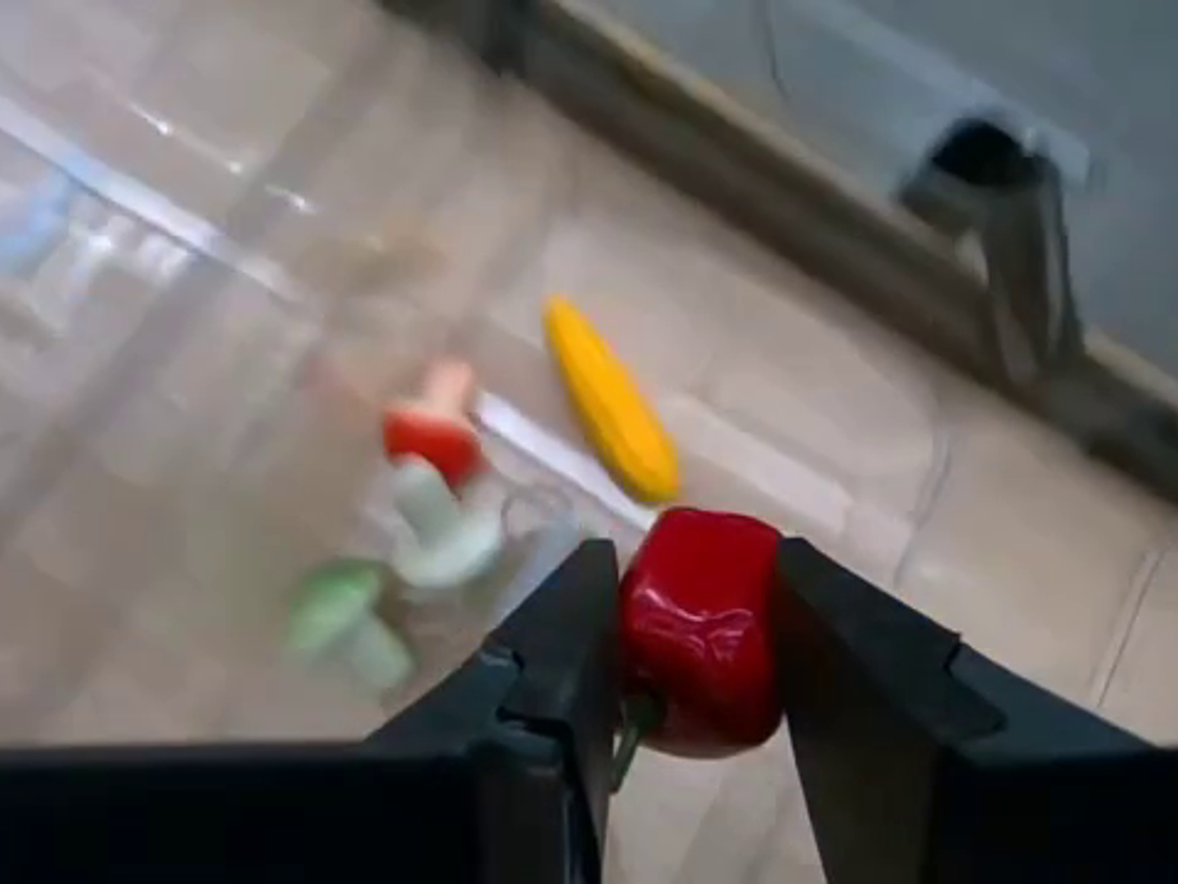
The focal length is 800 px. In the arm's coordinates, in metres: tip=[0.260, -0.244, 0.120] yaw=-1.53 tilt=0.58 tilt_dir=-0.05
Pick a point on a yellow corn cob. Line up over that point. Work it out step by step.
Yellow corn cob: at (627, 433)
Going straight down, the gripper lands at: (695, 577)
Error right in the image ≈ -0.001 m
Error up in the image ≈ 0.044 m
Image right, in the arm's axes = (cos(yaw), sin(yaw)) = (cos(-1.53), sin(-1.53)) = (0.041, -0.999)
Image up, in the arm's axes = (-sin(yaw), cos(yaw)) = (0.999, 0.041)
Move = error right × image right + error up × image up = -0.001 × (0.041, -0.999) + 0.044 × (0.999, 0.041) = (0.044, 0.003) m
New position = tip + move = (0.260, -0.244) + (0.044, 0.003) = (0.304, -0.241) m
Length of the move = √(0.044² + 0.003²) = 0.044 m
Lined up to begin with (within 0.02 m)? 0.044 ≥ 0.02, so no
